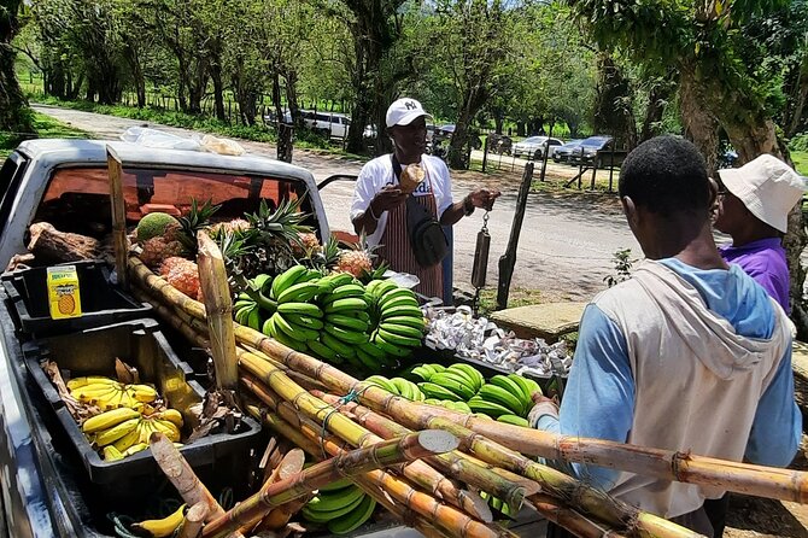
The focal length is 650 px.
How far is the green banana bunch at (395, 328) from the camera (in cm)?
288.5
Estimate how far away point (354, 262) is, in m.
3.467
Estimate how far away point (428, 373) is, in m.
2.744
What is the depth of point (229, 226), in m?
3.725
